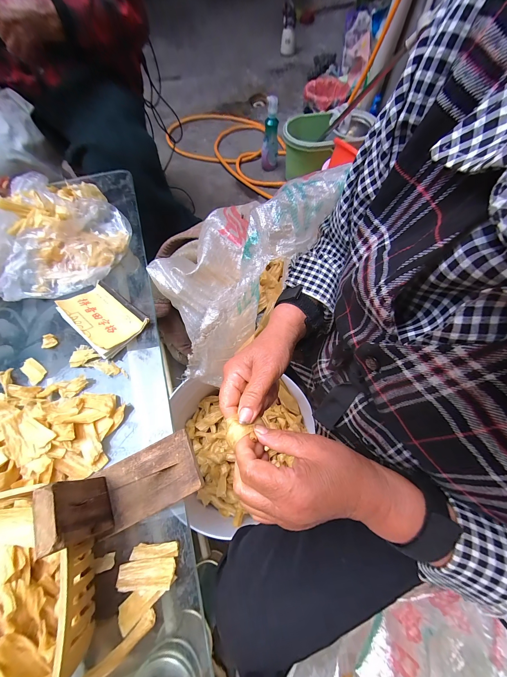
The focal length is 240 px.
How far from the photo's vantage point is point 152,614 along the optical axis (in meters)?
0.26

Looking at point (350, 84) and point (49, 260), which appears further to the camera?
point (350, 84)

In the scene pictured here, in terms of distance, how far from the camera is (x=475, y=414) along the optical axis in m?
0.15

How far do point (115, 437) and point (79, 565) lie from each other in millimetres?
135

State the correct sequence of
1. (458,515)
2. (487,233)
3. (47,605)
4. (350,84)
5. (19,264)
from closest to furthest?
(487,233), (458,515), (47,605), (19,264), (350,84)

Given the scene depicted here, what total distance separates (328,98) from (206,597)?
1.96 meters

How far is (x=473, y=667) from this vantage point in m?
0.36

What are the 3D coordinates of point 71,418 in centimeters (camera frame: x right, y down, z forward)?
(-26.0, 11.4, 33.8)

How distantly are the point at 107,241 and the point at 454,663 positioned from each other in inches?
36.53

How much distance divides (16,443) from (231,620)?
33.8 cm

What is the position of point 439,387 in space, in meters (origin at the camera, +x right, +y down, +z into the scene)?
(0.126, 0.033, 0.159)

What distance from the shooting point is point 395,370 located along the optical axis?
0.18 meters

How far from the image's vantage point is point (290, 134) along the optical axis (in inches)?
43.85

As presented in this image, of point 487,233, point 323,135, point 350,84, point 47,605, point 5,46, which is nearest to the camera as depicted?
point 487,233

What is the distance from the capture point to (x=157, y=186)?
2.560 feet

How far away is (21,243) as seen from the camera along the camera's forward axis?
0.41m

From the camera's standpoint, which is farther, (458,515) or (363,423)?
(363,423)

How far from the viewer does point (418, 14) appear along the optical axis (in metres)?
0.94

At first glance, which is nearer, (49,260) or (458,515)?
(458,515)

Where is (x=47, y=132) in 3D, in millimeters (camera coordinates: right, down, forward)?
(-642, -642, 736)

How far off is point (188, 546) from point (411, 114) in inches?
18.84

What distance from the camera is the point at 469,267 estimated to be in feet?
0.43

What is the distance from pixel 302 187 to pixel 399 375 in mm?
234
